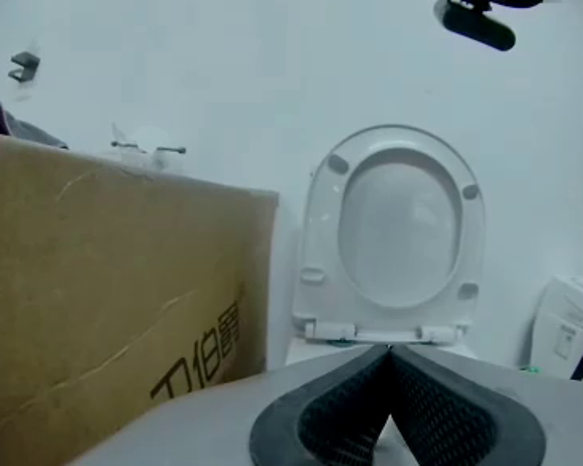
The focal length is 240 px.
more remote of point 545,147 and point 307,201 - Point 545,147
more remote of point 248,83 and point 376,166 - Point 248,83
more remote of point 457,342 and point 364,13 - Point 364,13
